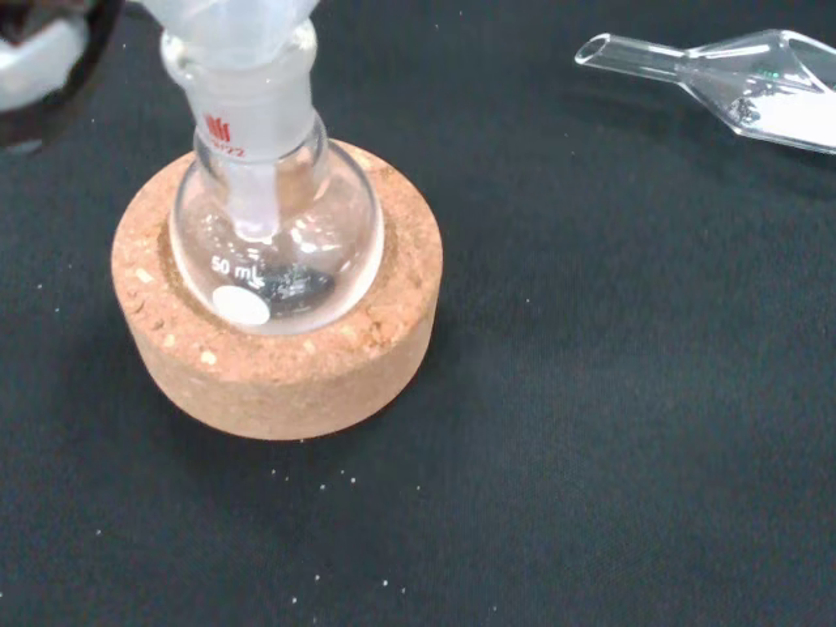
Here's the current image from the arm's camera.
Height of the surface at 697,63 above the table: 1.7 centimeters
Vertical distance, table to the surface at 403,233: 3.1 centimeters
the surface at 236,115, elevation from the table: 7.7 centimeters
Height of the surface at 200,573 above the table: 0.0 centimeters
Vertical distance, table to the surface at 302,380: 2.9 centimeters
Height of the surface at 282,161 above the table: 6.4 centimeters
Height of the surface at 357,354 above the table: 3.0 centimeters
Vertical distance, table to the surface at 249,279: 3.8 centimeters
